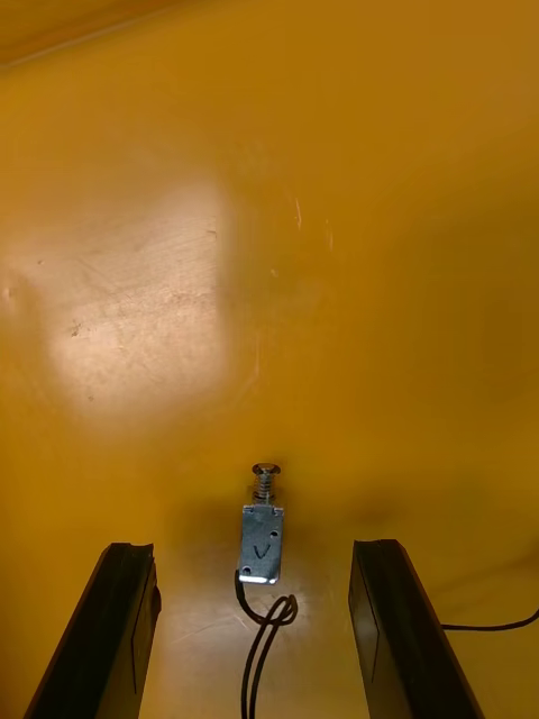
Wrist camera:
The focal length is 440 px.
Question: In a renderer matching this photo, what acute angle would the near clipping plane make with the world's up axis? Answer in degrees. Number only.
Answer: 80

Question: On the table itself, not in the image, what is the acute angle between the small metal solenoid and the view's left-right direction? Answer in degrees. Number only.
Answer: 87

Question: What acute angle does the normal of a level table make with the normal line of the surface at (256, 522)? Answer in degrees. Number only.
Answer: 3

